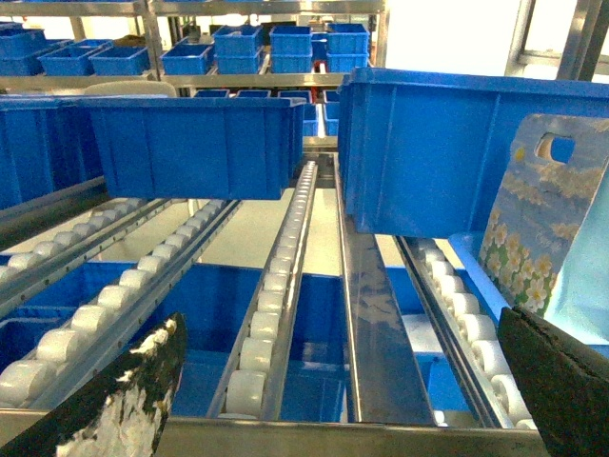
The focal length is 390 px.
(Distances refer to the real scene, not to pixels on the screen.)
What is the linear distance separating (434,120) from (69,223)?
592 millimetres

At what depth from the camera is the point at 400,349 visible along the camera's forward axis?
25.8 cm

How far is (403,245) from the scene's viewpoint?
0.50 metres

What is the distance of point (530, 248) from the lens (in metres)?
0.29

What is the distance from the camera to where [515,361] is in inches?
3.79

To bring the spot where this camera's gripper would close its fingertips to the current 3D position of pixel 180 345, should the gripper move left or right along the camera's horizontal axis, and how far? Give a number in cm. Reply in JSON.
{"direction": "left", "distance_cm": 4.2}

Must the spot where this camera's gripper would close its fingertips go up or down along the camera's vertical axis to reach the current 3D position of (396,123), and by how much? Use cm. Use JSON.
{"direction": "up", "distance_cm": 13.7}

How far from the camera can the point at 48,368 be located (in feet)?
0.88

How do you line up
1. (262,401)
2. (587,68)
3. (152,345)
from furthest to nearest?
(587,68), (262,401), (152,345)

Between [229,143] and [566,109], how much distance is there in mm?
471

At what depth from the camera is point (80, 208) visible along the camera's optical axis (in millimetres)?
660

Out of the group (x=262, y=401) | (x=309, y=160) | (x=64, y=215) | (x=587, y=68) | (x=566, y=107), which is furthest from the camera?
(x=309, y=160)

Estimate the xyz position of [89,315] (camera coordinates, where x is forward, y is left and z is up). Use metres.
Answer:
(0.325, 0.191, -0.067)

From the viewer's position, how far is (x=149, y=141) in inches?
25.15

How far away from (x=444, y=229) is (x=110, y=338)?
1.149 ft

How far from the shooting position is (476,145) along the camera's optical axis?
393mm

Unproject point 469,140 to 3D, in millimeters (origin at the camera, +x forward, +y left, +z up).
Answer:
(392, -157, 98)

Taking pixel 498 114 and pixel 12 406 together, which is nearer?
pixel 12 406

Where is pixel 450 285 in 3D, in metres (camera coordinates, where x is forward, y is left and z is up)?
(0.374, -0.131, -0.047)

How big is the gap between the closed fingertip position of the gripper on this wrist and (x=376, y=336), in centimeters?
18.1

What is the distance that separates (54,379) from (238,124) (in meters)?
0.46

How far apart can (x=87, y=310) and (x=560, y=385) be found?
1.163ft

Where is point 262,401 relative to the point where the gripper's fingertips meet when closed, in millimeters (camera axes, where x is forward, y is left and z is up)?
(137, 41, -79)

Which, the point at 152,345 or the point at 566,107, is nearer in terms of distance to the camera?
the point at 152,345

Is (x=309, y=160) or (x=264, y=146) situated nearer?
(x=264, y=146)

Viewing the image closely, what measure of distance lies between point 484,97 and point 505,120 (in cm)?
3.3

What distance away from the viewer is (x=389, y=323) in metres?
0.28
